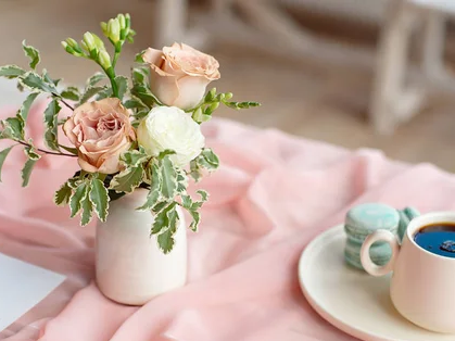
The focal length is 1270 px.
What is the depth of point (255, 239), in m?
1.132
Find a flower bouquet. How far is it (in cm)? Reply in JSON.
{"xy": [122, 127], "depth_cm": 94.1}
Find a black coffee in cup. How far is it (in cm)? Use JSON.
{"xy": [454, 240], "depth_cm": 99.7}
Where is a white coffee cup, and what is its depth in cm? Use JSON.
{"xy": [440, 277], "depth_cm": 96.6}
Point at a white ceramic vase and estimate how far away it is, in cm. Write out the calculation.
Location: (136, 254)
Edge pixels: (119, 198), (150, 299)
Size in pixels = sqrt((150 - 119)**2 + (299 - 198)**2) = 106 px
True size ~ 8.5 cm
Depth = focal length * true size / size in pixels = 1270 * 8.5 / 106 = 101.8 cm
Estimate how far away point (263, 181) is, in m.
1.198
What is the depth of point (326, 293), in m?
1.041
